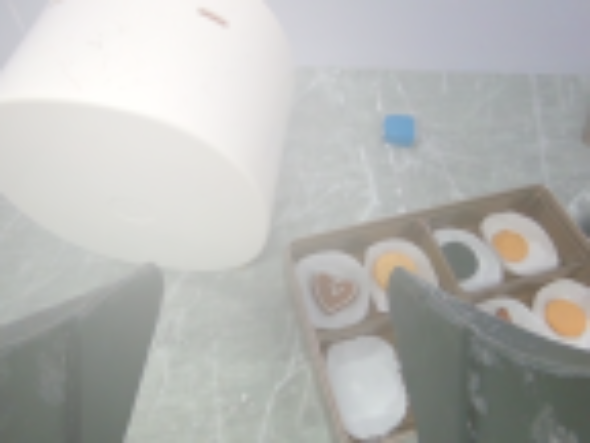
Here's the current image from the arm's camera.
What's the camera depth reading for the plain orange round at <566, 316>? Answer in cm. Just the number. 42.9
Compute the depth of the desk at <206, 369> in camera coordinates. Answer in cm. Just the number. 38.6
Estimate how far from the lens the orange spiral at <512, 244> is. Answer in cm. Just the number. 46.9
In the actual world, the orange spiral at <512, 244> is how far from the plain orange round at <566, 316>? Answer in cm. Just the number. 9.4
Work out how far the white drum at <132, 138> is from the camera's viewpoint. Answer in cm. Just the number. 25.1
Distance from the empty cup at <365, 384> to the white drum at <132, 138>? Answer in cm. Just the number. 30.1
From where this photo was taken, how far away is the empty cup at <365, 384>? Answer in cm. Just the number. 38.3
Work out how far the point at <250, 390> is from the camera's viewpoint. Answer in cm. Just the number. 37.9
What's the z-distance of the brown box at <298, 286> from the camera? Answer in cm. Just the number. 39.2
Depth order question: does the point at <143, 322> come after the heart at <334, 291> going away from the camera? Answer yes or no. no
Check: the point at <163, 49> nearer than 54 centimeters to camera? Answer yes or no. yes
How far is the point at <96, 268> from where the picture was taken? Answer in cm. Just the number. 43.5
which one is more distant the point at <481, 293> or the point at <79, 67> point at <481, 293>
